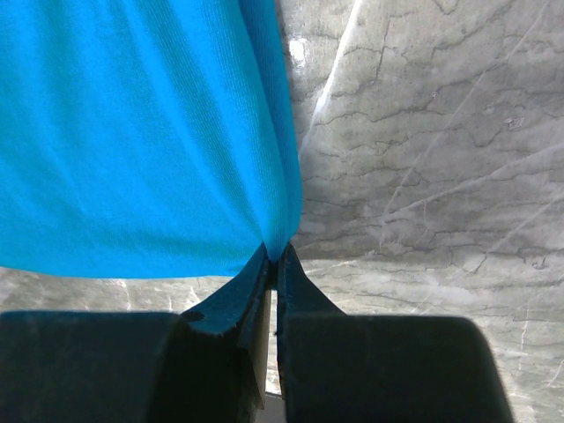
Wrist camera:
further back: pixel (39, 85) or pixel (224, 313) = Pixel (39, 85)
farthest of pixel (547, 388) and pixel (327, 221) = Pixel (547, 388)
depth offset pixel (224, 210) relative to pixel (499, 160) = 36 millimeters
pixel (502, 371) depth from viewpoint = 175 millimeters
